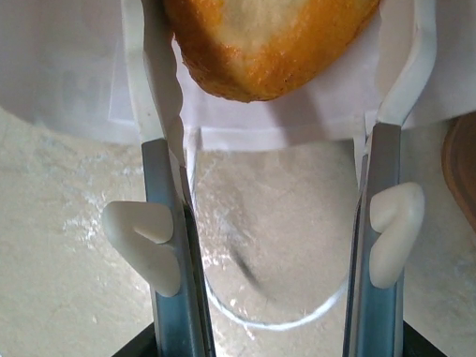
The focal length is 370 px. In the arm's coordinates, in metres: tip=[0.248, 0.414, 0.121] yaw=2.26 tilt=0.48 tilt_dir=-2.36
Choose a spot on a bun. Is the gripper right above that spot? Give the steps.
Bun: at (254, 40)
Spot straight below the gripper: (288, 264)
Error right in the picture ~ -0.008 m
Error up in the picture ~ 0.085 m
Picture right, in the arm's axes = (cos(yaw), sin(yaw)) = (cos(2.26), sin(2.26)) = (-0.636, 0.772)
Picture up, in the arm's axes = (-sin(yaw), cos(yaw)) = (-0.772, -0.636)
Move = error right * picture right + error up * picture up = -0.008 * (-0.636, 0.772) + 0.085 * (-0.772, -0.636) = (-0.061, -0.060) m
Target = tip + move = (0.248, 0.414) + (-0.061, -0.060) = (0.187, 0.354) m
Distance to move = sqrt((-0.061)**2 + (-0.060)**2) = 0.086 m
Lined up (within 0.02 m)? 0.086 >= 0.02, so no
